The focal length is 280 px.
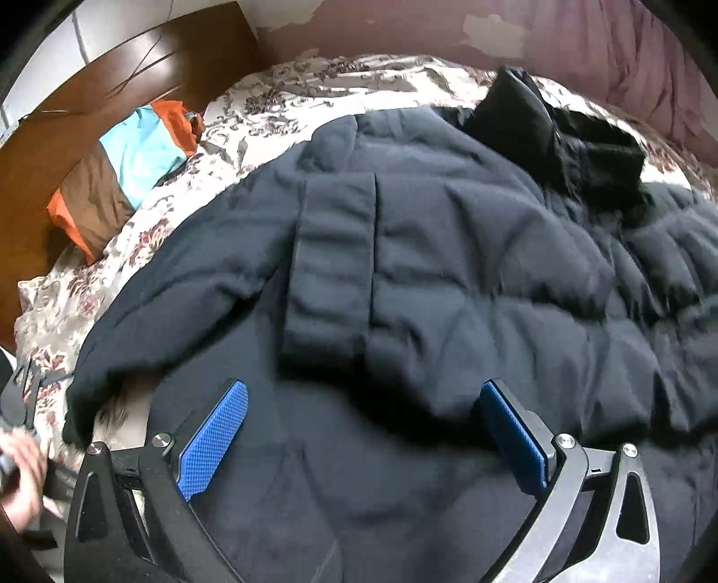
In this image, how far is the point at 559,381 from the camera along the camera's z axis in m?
0.115

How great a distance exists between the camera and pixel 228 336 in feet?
0.463

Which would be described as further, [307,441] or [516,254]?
[516,254]

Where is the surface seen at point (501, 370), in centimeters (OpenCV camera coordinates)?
(6.7, 3.3, 11.9)

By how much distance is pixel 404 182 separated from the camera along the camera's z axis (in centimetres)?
16.0

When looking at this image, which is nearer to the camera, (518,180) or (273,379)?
(273,379)

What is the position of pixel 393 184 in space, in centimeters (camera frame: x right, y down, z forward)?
(2.0, -7.2, 15.8)

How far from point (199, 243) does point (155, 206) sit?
49.2cm

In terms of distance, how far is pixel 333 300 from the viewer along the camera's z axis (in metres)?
0.127

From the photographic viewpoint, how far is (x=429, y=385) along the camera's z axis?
0.369ft

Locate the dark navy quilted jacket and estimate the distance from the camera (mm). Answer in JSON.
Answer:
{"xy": [449, 278], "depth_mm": 136}

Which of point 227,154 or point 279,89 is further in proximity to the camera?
point 279,89

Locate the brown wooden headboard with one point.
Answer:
(148, 63)

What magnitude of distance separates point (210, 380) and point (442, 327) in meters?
0.118

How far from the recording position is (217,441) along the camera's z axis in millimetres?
81

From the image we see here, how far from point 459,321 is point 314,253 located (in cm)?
7.7

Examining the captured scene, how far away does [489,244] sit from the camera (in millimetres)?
144

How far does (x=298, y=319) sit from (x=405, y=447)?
0.077m

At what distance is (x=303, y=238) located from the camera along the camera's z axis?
13.8 cm
